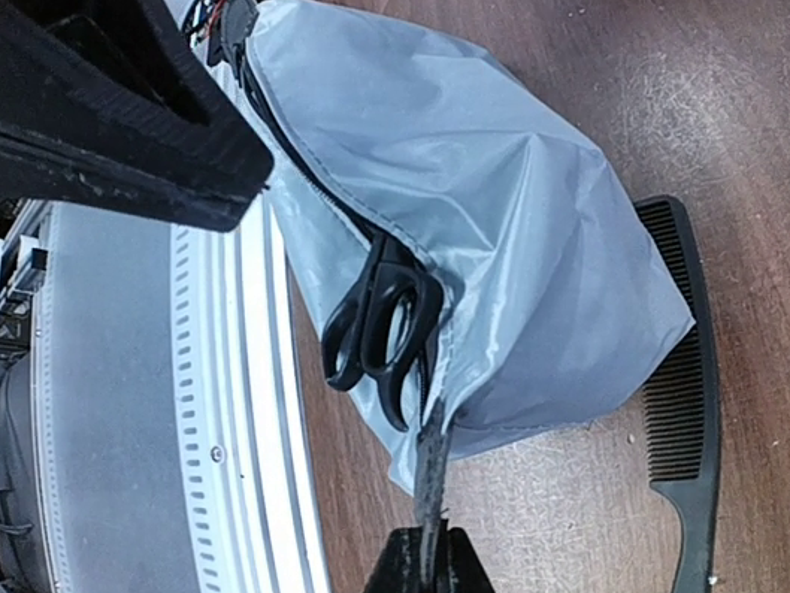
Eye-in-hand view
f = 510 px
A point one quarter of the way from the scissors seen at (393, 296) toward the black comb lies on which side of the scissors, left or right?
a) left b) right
b
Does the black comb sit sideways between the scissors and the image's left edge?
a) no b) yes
a
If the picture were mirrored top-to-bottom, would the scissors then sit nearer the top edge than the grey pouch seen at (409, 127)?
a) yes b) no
a
